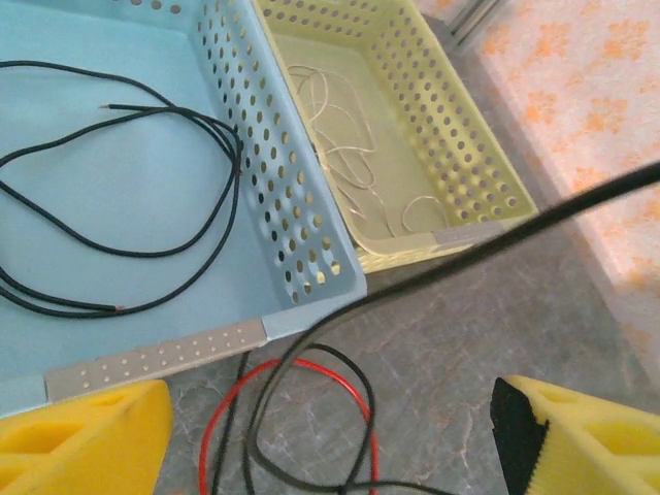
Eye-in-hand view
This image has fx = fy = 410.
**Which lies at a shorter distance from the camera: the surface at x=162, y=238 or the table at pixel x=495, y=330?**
the surface at x=162, y=238

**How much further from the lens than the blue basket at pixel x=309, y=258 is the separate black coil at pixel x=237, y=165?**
39 millimeters

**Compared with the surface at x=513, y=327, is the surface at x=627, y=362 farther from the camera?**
yep

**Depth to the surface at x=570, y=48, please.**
576 millimeters

